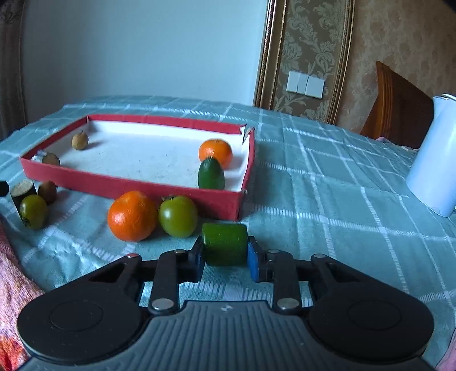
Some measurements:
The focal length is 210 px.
Please check if the green tomato's width goes beyond 2 centimeters.
Yes.
Please tell me the depth of the small brown fruit near x=80, y=141 as seen from the camera. Tell me briefly.
Estimated at 27.7 centimeters.
For the red tray and the dark green fruit near x=211, y=174, whose distance to the camera is larger? Tell me briefly.
It's the dark green fruit.
Give me the depth of the green tomato. Tell me briefly.
The green tomato sits about 16.6 centimeters away.
